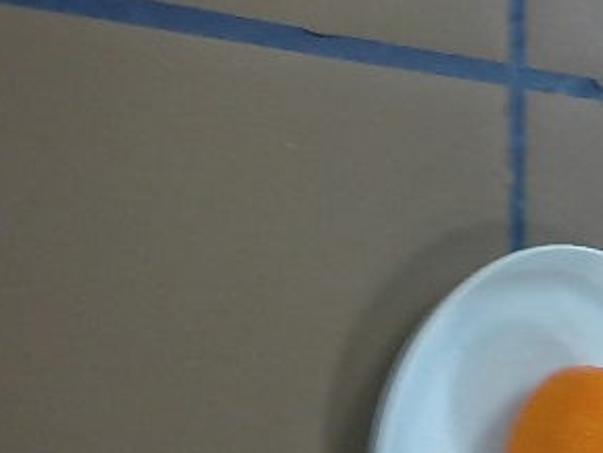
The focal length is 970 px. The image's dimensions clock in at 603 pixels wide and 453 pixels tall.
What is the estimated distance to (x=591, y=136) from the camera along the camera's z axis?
438mm

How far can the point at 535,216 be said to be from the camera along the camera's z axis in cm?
42.2

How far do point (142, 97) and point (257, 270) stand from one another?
75mm

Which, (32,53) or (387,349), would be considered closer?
(32,53)

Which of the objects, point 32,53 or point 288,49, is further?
point 288,49

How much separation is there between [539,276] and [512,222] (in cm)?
2.6

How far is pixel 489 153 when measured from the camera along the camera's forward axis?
0.411 m

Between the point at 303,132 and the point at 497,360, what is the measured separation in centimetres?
12.9

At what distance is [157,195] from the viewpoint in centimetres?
34.4

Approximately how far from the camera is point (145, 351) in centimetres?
34.2

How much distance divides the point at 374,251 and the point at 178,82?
0.102 m

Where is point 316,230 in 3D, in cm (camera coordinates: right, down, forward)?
(0.6, 0.1, 37.3)

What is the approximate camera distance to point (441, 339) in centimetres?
38.8

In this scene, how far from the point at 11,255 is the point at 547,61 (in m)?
0.243

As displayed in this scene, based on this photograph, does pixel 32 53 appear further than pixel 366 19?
No

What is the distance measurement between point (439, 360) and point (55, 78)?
0.183m

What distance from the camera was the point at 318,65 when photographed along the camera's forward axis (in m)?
0.372

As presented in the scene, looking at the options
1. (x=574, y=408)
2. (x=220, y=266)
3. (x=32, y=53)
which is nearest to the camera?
(x=32, y=53)

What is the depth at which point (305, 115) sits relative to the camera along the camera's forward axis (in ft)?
1.215

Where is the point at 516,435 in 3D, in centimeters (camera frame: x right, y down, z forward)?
(8.7, 8.4, 39.7)

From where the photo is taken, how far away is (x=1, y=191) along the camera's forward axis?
0.320 m

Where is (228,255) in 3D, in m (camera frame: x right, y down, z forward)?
(-0.026, 0.010, 0.356)

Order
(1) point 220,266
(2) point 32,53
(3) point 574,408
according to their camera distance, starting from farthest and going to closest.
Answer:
1. (3) point 574,408
2. (1) point 220,266
3. (2) point 32,53
